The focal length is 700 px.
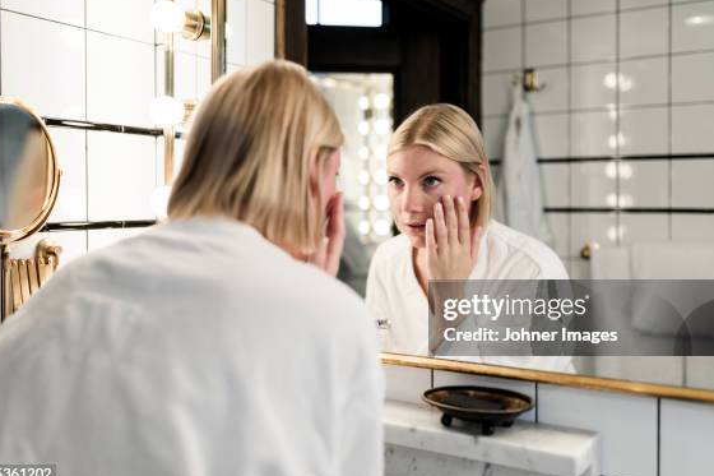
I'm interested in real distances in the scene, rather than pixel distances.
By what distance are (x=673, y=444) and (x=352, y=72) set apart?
0.83 meters

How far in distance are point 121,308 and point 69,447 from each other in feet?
0.48

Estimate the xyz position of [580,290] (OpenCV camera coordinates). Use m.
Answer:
(0.36, 0.09, 1.13)

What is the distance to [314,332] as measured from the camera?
0.69 metres

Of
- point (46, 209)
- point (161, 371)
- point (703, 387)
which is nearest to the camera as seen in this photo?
point (161, 371)

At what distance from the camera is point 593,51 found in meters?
1.12

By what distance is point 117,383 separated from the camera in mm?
671

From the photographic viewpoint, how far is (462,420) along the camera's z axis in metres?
1.16

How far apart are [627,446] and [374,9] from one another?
0.89 m

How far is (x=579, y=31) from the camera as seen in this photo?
44.4 inches

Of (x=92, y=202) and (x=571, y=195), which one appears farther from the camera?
(x=92, y=202)

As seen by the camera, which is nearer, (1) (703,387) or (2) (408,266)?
(1) (703,387)

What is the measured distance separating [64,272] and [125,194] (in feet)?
2.13

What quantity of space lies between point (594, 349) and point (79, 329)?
79 centimetres

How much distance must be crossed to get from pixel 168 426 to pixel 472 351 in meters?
0.70

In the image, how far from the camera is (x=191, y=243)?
2.37 feet

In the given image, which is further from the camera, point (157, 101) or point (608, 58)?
point (157, 101)

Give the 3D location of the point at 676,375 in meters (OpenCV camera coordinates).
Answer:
(0.49, 0.21, 1.06)

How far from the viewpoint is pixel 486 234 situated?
3.85ft

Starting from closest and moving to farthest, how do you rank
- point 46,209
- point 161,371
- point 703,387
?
point 161,371 → point 703,387 → point 46,209

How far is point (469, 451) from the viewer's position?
1.12 metres

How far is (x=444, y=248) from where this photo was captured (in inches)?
47.1

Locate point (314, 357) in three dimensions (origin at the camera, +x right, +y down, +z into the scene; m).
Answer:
(-0.04, 0.12, 0.69)
